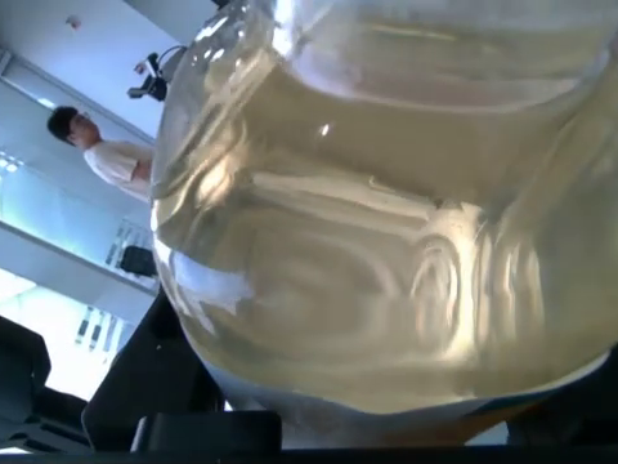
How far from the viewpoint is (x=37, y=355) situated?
30.2cm

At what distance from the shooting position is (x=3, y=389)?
28.6cm

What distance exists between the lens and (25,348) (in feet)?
0.967

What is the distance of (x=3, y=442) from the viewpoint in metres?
0.301
